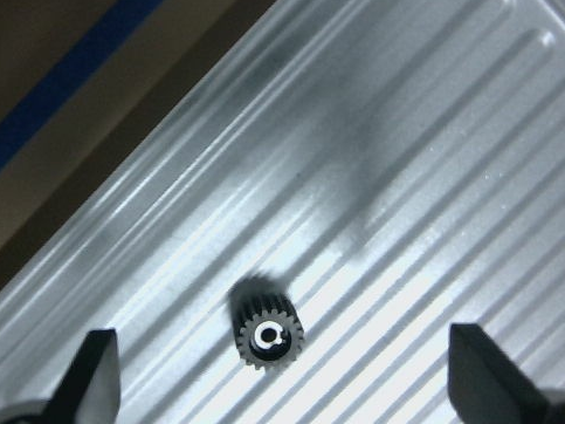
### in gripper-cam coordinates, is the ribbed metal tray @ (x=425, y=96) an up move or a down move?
up

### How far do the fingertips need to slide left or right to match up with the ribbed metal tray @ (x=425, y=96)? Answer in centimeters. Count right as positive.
+4.7

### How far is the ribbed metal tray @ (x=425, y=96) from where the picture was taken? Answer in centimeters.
17.3

